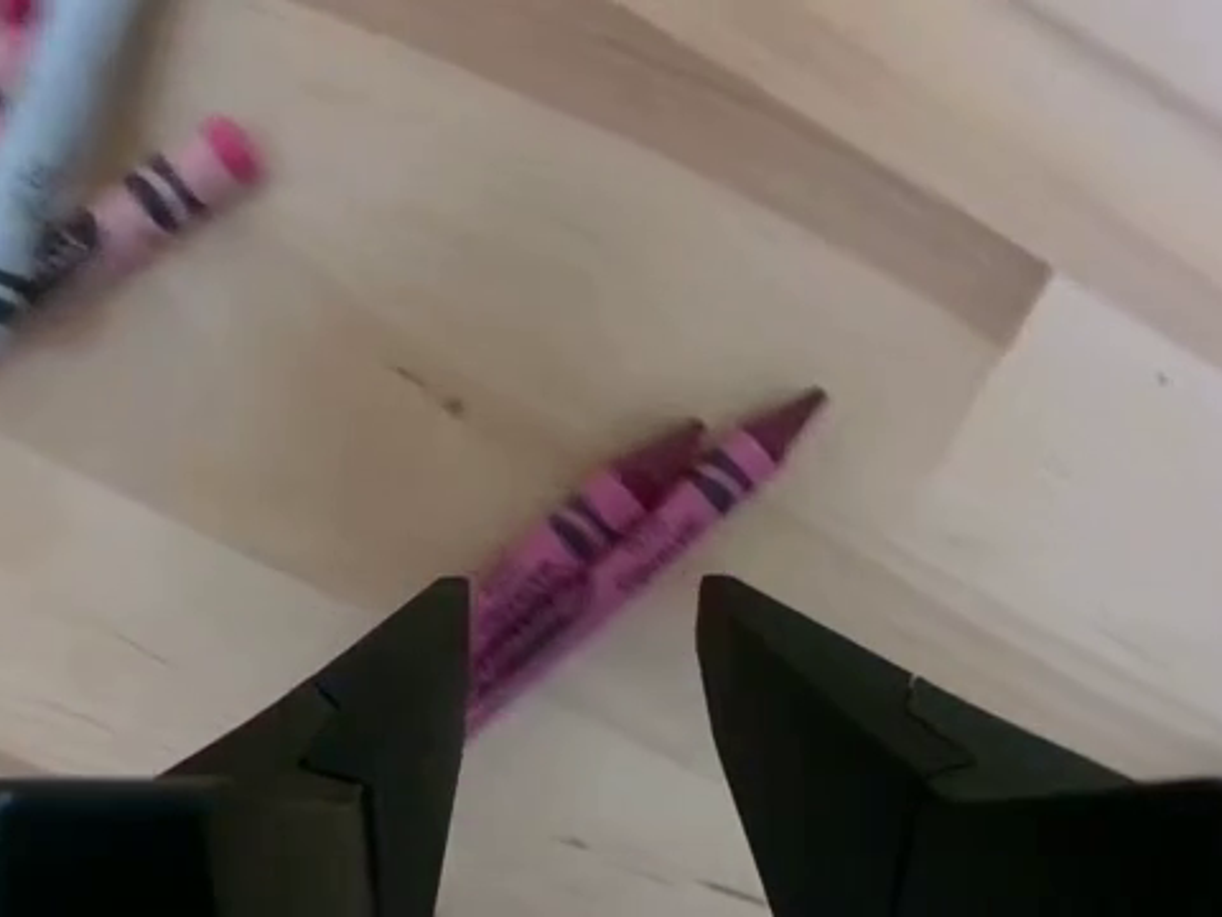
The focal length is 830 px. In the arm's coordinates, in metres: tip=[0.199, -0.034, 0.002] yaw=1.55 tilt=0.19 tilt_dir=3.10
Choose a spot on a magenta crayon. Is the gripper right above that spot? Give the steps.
Magenta crayon: at (742, 459)
Where the gripper would land: (586, 581)
Error right in the picture ≈ 0.021 m
Error up in the picture ≈ 0.018 m
Picture right, in the arm's axes = (cos(yaw), sin(yaw)) = (cos(1.55), sin(1.55)) = (0.021, 1.000)
Picture up, in the arm's axes = (-sin(yaw), cos(yaw)) = (-1.000, 0.021)
Move = error right × picture right + error up × picture up = 0.021 × (0.021, 1.000) + 0.018 × (-1.000, 0.021) = (-0.018, 0.021) m
Goal = tip + move = (0.199, -0.034) + (-0.018, 0.021) = (0.181, -0.013) m
Length of the move = √((-0.018)² + 0.021²) = 0.028 m
Lined up (within 0.02 m)? 0.028 ≥ 0.02, so no
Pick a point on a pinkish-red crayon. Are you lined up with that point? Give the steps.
Pinkish-red crayon: at (566, 543)
Where the gripper would land: (586, 581)
Error right in the picture ≈ -0.003 m
Error up in the picture ≈ 0.006 m
Picture right, in the arm's axes = (cos(yaw), sin(yaw)) = (cos(1.55), sin(1.55)) = (0.021, 1.000)
Picture up, in the arm's axes = (-sin(yaw), cos(yaw)) = (-1.000, 0.021)
Move = error right × picture right + error up × picture up = -0.003 × (0.021, 1.000) + 0.006 × (-1.000, 0.021) = (-0.006, -0.003) m
Goal = tip + move = (0.199, -0.034) + (-0.006, -0.003) = (0.193, -0.037) m
Length of the move = √((-0.006)² + (-0.003)²) = 0.007 m
Lined up (within 0.02 m)? 0.007 < 0.02, so yes
